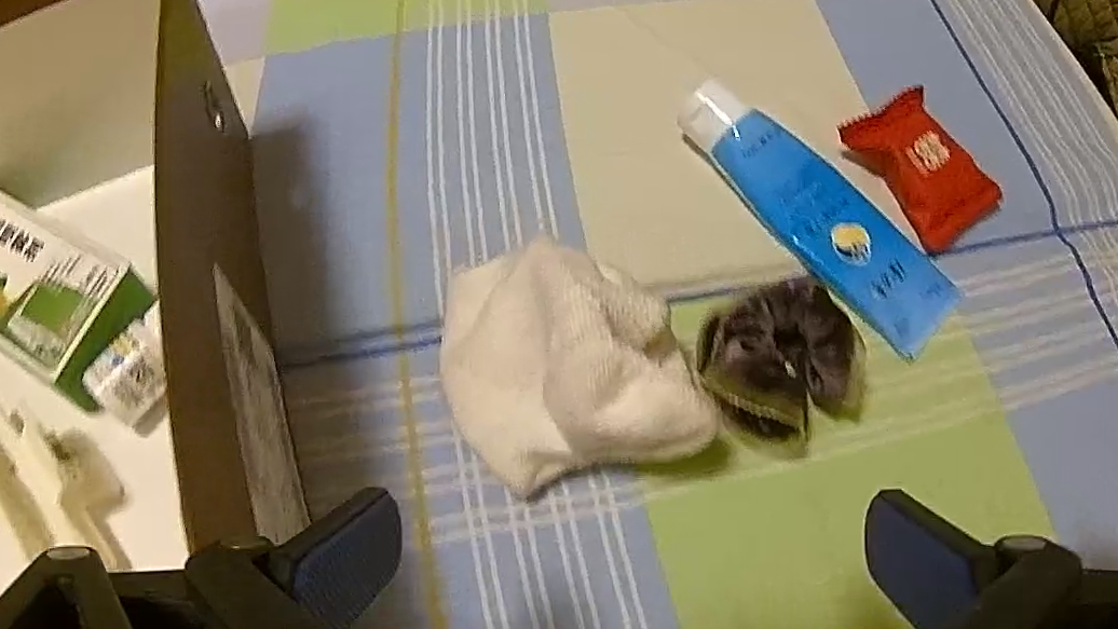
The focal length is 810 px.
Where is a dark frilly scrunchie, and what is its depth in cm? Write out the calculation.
Location: (779, 359)
Opposite edges: (739, 297), (814, 409)
Apparent size = √((814 - 739)² + (409 - 297)²) = 135 px
Real size ≈ 4.8 cm
Depth = focal length × real size / apparent size = 810 × 4.8 / 135 = 28.8 cm
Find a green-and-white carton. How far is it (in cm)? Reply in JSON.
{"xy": [35, 289], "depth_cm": 25.7}
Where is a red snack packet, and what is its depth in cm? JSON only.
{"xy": [919, 171], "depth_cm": 33.2}
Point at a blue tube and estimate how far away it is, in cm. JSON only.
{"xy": [817, 219], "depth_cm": 32.8}
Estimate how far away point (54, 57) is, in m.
0.252
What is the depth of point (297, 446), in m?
0.273
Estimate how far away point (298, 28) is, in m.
0.378
